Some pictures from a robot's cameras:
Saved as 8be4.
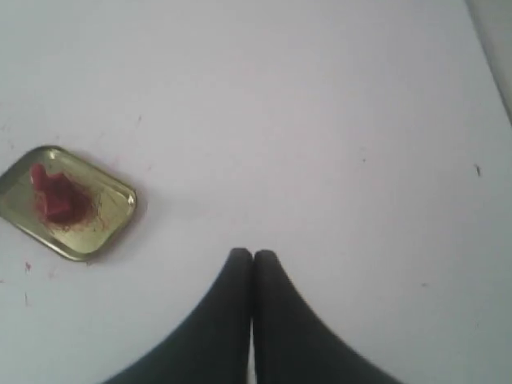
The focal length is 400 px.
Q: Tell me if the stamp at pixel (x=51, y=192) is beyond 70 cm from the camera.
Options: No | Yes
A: No
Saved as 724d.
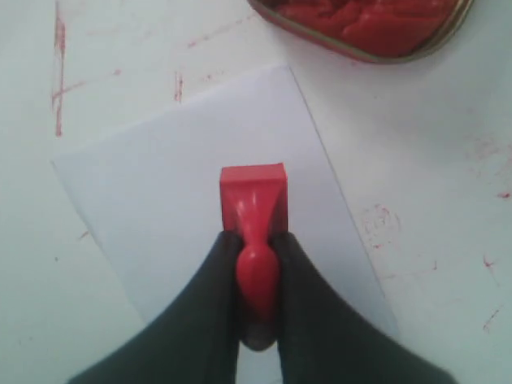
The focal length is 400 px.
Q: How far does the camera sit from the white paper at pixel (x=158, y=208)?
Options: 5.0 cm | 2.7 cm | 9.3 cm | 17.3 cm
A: 17.3 cm
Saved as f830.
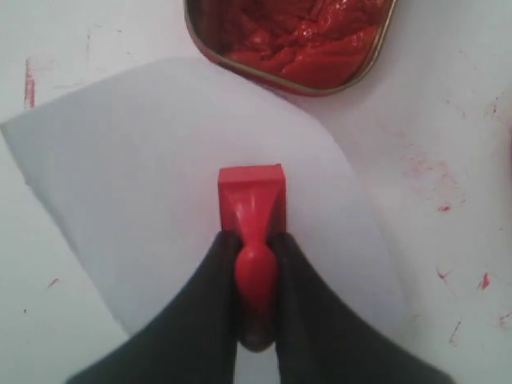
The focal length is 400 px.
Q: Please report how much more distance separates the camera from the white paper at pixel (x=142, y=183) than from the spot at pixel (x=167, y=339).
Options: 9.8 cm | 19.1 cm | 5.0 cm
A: 9.8 cm
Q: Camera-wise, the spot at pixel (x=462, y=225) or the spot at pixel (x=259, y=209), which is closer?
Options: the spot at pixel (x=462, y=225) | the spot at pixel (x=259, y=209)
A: the spot at pixel (x=259, y=209)
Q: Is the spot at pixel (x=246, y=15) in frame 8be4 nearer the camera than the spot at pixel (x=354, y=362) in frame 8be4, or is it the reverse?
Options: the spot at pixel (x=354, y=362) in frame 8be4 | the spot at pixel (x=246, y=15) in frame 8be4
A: the spot at pixel (x=354, y=362) in frame 8be4
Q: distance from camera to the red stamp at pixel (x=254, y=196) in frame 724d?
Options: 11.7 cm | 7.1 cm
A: 11.7 cm
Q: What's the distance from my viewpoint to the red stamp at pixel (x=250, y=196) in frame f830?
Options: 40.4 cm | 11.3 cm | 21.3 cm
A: 11.3 cm
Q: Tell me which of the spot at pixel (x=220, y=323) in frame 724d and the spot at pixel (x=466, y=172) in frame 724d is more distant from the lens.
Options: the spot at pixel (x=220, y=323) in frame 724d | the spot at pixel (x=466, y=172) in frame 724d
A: the spot at pixel (x=466, y=172) in frame 724d
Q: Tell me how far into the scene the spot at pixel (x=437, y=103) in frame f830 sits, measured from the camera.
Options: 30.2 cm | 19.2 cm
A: 19.2 cm
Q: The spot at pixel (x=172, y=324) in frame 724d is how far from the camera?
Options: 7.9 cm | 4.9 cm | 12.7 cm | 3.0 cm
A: 7.9 cm
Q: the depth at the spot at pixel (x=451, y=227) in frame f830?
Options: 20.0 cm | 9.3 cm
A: 20.0 cm
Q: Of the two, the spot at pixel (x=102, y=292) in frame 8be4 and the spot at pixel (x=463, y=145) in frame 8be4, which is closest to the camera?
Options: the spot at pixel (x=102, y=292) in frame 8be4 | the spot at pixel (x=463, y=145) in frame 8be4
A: the spot at pixel (x=102, y=292) in frame 8be4
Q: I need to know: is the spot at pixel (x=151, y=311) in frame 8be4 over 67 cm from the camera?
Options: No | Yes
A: No
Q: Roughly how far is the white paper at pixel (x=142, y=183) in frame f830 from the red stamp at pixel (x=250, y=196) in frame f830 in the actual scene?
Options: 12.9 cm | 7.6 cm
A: 7.6 cm
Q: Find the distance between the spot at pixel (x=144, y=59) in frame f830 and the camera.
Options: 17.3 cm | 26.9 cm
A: 17.3 cm
